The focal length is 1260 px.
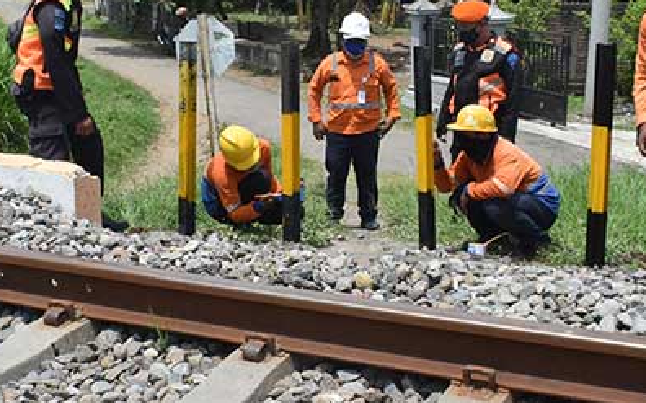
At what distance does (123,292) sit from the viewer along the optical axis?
5.39 meters

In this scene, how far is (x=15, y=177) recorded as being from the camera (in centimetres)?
755

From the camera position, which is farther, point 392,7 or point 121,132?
point 392,7

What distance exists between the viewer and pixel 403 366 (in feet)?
15.5

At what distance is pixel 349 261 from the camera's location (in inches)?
237

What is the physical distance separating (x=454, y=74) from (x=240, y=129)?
2.12 meters

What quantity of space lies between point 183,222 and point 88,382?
3.31 meters

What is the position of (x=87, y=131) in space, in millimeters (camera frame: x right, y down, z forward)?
(-1544, -459, 8270)

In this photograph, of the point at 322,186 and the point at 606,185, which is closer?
the point at 606,185

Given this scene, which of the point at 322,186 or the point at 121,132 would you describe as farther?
the point at 121,132

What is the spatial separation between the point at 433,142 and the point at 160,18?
28.1m

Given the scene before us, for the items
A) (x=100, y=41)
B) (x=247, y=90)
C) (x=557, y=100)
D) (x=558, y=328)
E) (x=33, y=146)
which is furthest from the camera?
(x=100, y=41)

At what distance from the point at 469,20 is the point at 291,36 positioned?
2558 centimetres

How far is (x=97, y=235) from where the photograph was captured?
6.59 meters

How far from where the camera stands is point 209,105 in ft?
37.9

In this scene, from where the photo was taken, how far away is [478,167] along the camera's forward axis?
308 inches

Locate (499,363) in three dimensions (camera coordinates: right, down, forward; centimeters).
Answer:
(65, 59, 462)

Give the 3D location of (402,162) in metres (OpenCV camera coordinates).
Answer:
(0.92, -0.45, 14.71)

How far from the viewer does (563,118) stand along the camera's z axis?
19.0 metres

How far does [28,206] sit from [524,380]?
3.67m

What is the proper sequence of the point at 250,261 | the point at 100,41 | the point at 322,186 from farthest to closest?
the point at 100,41 → the point at 322,186 → the point at 250,261

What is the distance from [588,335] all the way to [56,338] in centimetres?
218

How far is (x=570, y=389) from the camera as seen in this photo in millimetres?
4450
